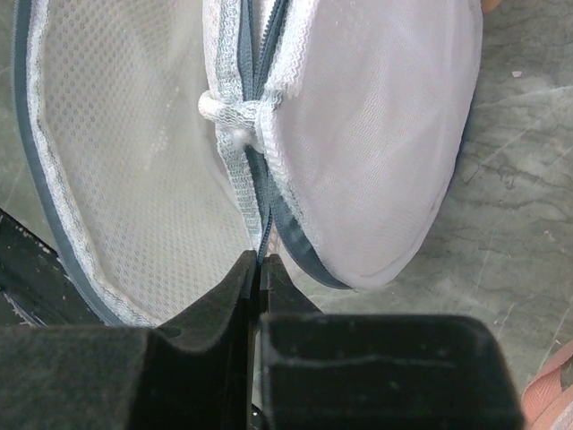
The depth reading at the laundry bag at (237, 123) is 11.2 centimetres.
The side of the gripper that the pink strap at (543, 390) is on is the right.
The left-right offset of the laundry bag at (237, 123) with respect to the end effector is 0.6 centimetres to the left.
